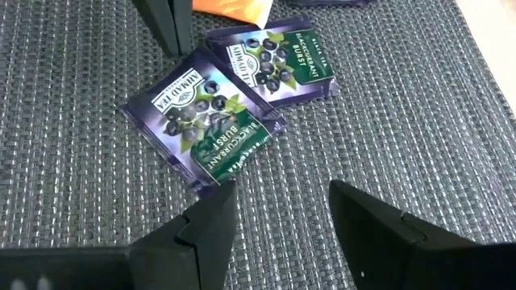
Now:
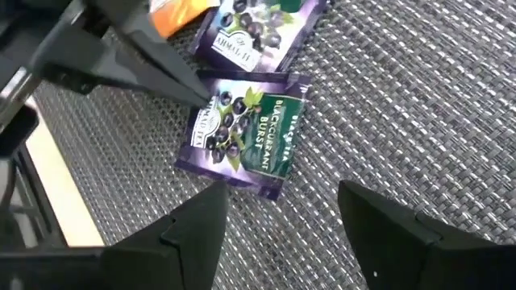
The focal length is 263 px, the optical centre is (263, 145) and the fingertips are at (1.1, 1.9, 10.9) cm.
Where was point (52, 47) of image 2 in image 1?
out of view
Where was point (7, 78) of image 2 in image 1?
out of view
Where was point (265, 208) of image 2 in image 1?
[186, 199]
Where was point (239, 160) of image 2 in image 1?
[191, 146]
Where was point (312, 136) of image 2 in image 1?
[264, 167]
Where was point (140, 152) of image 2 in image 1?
[90, 71]
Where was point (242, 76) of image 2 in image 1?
[236, 80]
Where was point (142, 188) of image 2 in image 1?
[62, 102]
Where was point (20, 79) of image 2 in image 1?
out of view
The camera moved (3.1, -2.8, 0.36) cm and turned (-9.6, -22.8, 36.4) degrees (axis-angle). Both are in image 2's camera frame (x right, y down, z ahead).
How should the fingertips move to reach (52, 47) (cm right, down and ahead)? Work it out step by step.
Same point in image 1: out of view, so can't triangulate
Depth ≈ 13.0 cm
Right of the camera ≈ -10.6 cm
Down from the camera ≈ -4.9 cm
From the fingertips = (right, down, depth) - fingertips = (-10.6, -4.9, 13.0) - (1.1, 1.9, 10.9) = (-11.7, -6.8, 2.1) cm
Between the fingers? no
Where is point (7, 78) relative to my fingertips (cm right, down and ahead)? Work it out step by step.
Same point in image 1: out of view, so can't triangulate
Depth ≈ 13.1 cm
Right of the camera ≈ -12.9 cm
Down from the camera ≈ -3.4 cm
From the fingertips = (right, down, depth) - fingertips = (-12.9, -3.4, 13.1) - (1.1, 1.9, 10.9) = (-14.0, -5.3, 2.2) cm
Between the fingers? no
